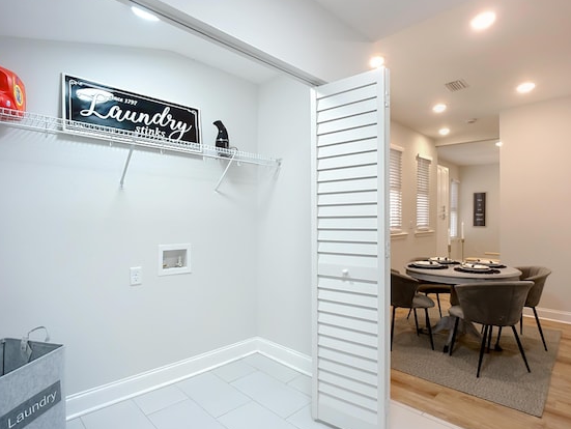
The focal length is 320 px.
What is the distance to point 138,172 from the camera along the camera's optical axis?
2307 millimetres

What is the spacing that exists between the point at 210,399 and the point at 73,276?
1.23 metres

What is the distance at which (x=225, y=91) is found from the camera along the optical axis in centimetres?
283

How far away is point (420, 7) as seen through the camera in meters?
1.84

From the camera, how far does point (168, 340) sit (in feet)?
8.00

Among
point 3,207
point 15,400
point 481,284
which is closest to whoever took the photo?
point 15,400

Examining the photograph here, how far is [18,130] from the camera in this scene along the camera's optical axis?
183 centimetres

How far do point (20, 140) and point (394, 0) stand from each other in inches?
88.6

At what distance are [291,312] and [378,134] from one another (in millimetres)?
1690

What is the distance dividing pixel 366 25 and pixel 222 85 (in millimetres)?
1316

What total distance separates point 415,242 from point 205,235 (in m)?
3.92

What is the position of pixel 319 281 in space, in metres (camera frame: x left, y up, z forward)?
(-0.21, -0.41, 1.96)

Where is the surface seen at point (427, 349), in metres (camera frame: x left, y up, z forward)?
(-1.40, -1.33, 3.14)

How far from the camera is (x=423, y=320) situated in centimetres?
408

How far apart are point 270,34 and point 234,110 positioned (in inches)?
54.3

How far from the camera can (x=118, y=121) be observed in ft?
7.17

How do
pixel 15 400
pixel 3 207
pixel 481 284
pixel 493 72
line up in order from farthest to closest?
pixel 493 72 → pixel 481 284 → pixel 3 207 → pixel 15 400

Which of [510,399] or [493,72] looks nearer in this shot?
[510,399]

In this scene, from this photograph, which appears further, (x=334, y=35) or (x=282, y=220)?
(x=282, y=220)

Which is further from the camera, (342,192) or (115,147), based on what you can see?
(115,147)

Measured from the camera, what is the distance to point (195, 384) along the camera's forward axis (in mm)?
2410

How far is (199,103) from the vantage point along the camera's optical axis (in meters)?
2.65

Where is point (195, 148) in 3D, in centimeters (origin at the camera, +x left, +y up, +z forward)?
(70, 51, 249)
